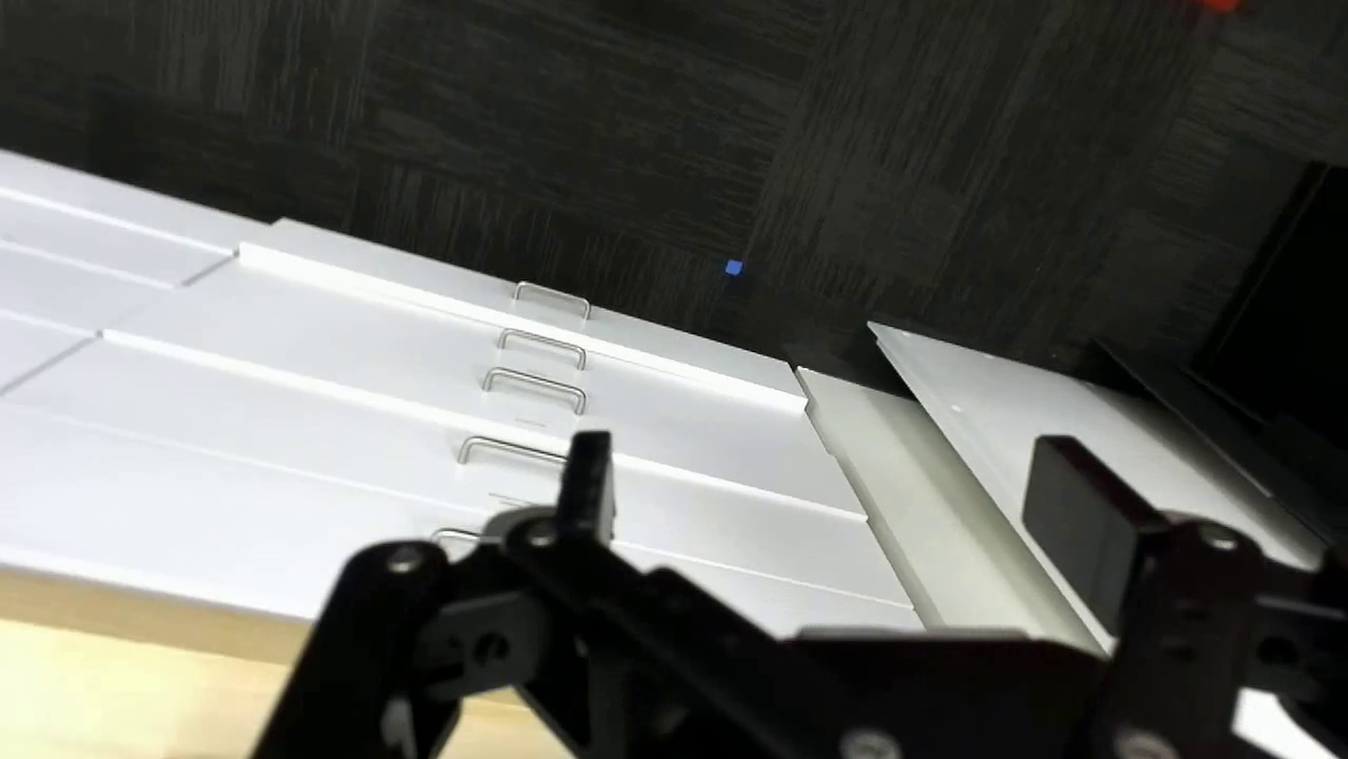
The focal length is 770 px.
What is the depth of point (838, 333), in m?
1.36
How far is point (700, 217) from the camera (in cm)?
125.6
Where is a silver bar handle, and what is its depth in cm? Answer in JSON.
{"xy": [502, 372], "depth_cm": 85.9}
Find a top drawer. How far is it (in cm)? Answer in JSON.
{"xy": [311, 254], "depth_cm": 100.3}
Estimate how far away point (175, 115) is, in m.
1.14
